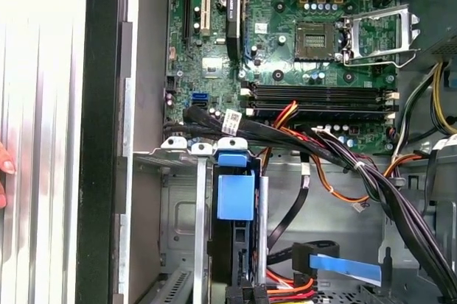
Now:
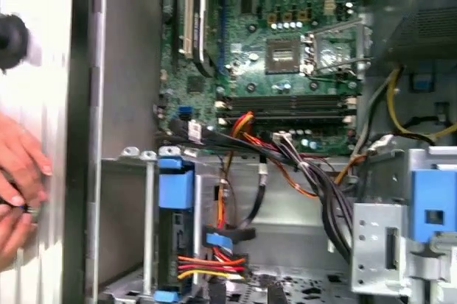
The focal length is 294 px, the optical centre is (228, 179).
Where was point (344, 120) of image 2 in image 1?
[388, 116]
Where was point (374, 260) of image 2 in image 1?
out of view
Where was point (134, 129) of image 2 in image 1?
[146, 116]
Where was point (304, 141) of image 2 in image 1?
[341, 138]
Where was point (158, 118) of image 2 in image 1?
[166, 106]
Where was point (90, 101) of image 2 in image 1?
[119, 70]
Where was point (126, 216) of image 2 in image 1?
[138, 228]
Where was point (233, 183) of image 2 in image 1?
hidden
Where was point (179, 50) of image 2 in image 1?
[193, 25]
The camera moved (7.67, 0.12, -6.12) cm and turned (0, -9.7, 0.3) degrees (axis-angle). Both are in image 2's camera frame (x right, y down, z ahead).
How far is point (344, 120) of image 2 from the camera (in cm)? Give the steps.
In image 1: (388, 116)
Lens distortion: small
With the camera's turn undone = (388, 116) rotated by (0, 9.7, -0.3) degrees = (459, 107)
Parallax in x = 459 - 344 = 115 px
Pixels from centre = 459 - 228 = 231 px
Depth = (focal length * move right - pixels from centre * move ahead) / parallax = (294 * 7.67 - 231 * (-6.12)) / 115 = (2254.98 - (-1413.72)) / 115 = 3668.7 / 115 = 31.9 cm
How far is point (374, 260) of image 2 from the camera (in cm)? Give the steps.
In image 1: out of view, so can't triangulate
Estimated depth ≈ 19.6 cm
